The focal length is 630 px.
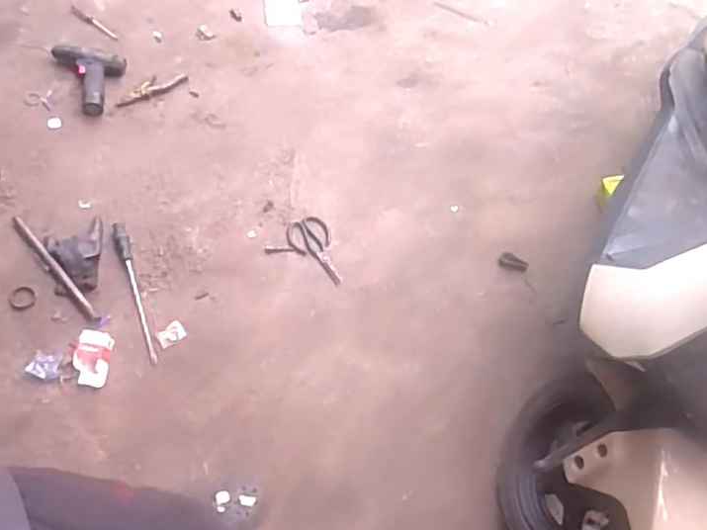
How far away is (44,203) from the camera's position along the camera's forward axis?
1.527m

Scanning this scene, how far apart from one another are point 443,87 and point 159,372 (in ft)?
3.535

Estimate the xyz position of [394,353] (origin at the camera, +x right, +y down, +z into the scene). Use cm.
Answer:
(9.1, 19.9, 142.1)

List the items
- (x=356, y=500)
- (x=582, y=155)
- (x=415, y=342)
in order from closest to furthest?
(x=356, y=500) < (x=415, y=342) < (x=582, y=155)

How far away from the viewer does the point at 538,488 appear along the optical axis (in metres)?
1.238

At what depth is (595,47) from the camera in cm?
186.5

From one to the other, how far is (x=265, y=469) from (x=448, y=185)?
84.5 cm

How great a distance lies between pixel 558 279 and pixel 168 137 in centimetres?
106.2

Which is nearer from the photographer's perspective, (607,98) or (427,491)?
(427,491)

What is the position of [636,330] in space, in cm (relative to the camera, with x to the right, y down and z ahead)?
(41.9, 9.8, 93.6)

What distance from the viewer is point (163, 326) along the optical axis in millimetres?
1400

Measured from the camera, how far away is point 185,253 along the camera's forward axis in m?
1.496

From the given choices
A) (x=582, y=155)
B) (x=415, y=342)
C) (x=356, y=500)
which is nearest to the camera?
(x=356, y=500)

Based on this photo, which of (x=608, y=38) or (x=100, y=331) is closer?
(x=100, y=331)

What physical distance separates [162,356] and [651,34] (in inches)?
65.77

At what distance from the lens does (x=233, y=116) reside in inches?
67.20

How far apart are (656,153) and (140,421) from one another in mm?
1215

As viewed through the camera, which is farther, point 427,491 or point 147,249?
point 147,249

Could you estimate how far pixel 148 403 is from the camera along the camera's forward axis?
1325 mm

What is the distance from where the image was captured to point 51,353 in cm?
134.0

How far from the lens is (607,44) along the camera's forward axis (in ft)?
6.104

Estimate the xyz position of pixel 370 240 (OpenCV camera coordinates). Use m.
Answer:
(0.042, -0.060, 1.561)

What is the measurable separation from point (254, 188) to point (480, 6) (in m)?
0.910
